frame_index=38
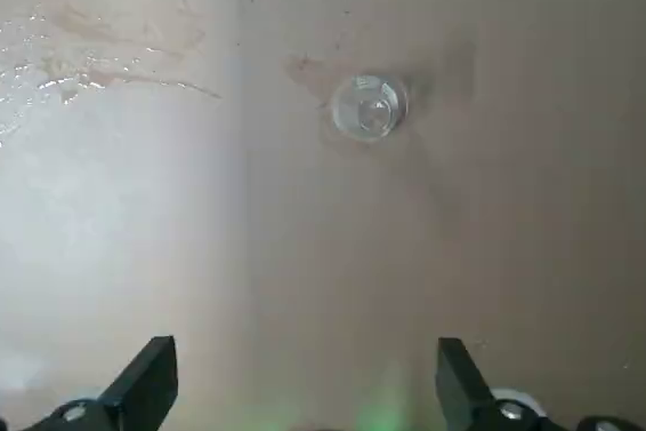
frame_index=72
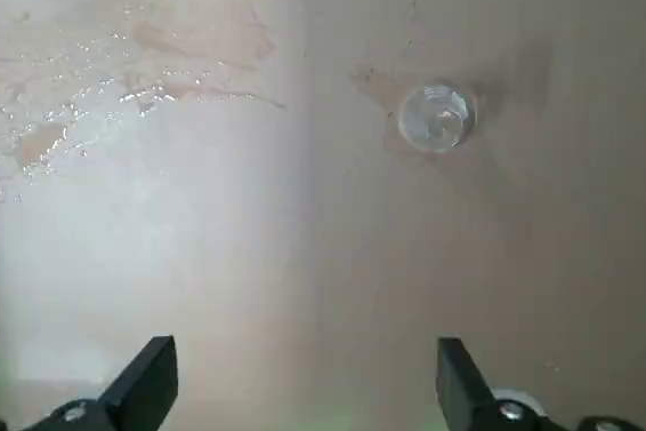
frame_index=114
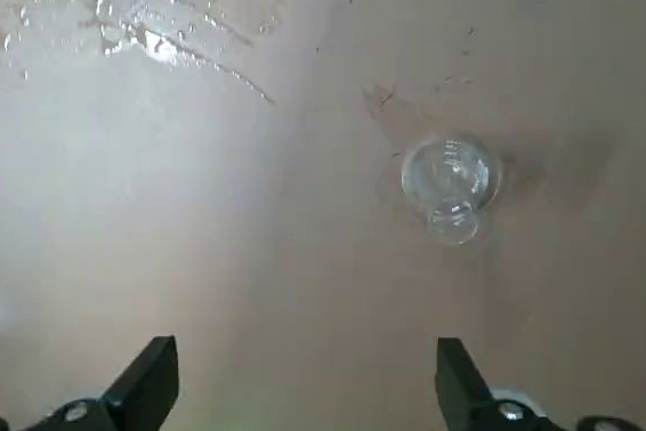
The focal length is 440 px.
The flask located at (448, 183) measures 9 cm across.
